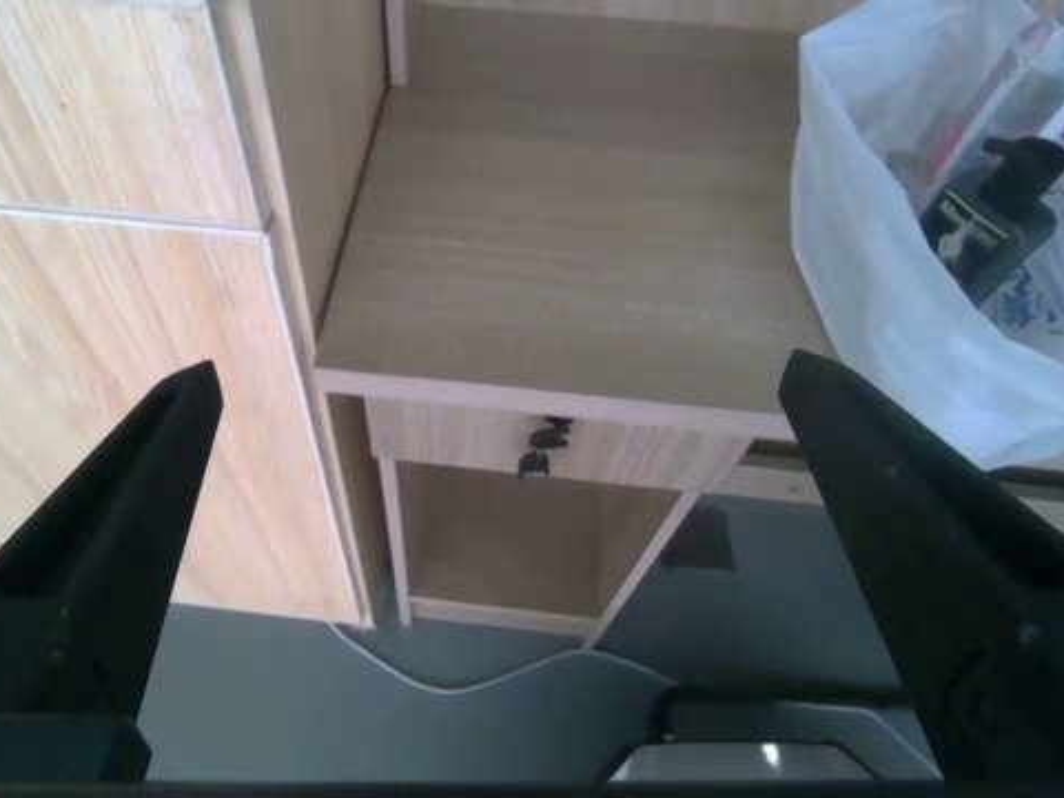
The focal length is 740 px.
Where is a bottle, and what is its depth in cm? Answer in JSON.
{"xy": [989, 220], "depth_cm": 46.1}
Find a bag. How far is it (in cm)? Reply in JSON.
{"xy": [1003, 373], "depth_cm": 40.6}
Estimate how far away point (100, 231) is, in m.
0.433
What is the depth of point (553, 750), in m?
1.044
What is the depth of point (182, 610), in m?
1.155
